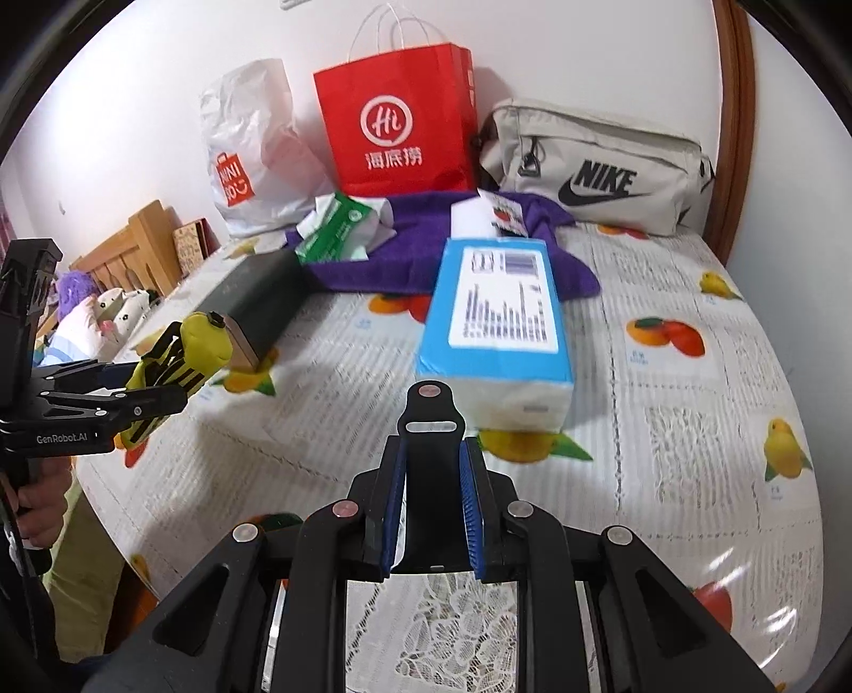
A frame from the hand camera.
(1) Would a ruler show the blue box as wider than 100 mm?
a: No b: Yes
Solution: a
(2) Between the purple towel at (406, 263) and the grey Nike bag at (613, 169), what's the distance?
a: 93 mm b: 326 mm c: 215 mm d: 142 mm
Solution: b
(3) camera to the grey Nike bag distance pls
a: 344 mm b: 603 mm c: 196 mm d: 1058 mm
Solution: a
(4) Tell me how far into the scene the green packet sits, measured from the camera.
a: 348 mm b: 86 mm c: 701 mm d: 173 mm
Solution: a
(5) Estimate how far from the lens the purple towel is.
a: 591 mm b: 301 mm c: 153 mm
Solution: b
